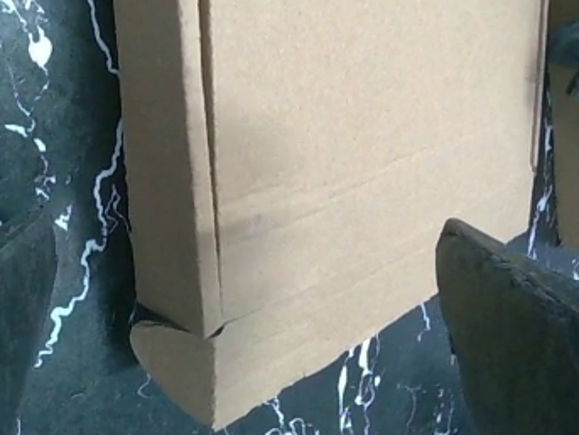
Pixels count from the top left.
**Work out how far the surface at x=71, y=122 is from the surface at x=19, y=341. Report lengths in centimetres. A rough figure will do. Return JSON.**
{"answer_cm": 6}

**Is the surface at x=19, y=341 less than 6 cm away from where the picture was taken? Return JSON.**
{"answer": false}

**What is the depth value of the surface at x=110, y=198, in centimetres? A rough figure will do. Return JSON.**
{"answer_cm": 17}

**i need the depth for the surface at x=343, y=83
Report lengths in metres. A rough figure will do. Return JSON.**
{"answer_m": 0.18}

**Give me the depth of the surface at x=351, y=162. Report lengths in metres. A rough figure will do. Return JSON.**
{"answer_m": 0.19}

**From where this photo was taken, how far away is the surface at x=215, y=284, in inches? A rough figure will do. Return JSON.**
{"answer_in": 6}

